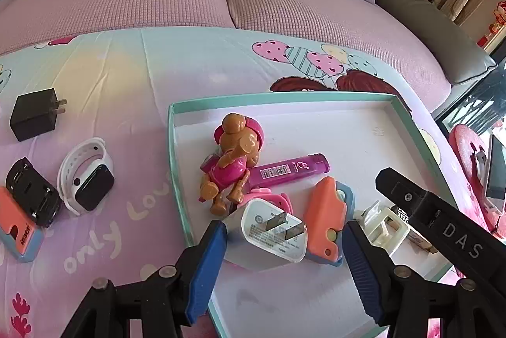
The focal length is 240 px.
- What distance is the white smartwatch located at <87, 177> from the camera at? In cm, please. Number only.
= 12.8
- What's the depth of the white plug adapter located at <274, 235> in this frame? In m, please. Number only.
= 0.117
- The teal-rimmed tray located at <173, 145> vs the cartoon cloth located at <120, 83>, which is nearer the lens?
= teal-rimmed tray
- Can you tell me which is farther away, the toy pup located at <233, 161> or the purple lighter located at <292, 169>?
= purple lighter
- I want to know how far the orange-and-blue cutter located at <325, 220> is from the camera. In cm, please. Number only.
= 18.4
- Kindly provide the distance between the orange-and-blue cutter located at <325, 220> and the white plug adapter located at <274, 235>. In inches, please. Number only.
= 3.0
